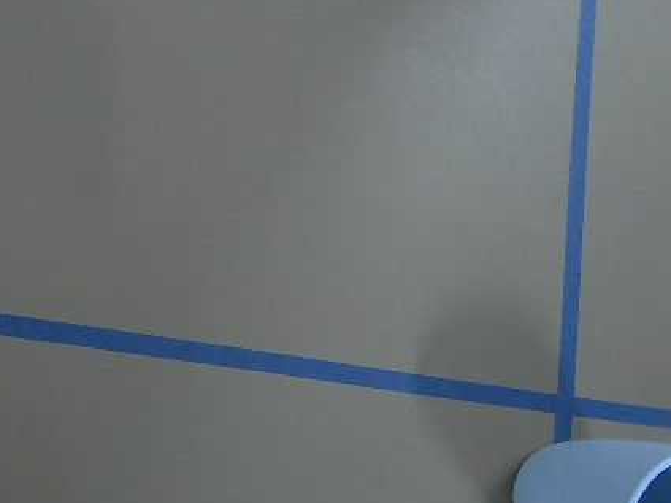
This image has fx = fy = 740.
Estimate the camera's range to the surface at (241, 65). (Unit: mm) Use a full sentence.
The estimated depth of the surface at (241, 65) from the camera is 381mm.
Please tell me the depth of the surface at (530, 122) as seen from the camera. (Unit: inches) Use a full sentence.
The estimated depth of the surface at (530, 122) from the camera is 16.5in.
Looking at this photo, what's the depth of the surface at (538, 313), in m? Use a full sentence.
Seen from the camera, the surface at (538, 313) lies at a depth of 0.407m.
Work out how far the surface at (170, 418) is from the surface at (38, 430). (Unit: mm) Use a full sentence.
The segment joining the surface at (170, 418) and the surface at (38, 430) has a length of 60mm.
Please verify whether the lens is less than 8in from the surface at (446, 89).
no
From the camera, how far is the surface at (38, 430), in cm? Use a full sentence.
From the viewpoint of this photo, the surface at (38, 430) is 33.8cm away.
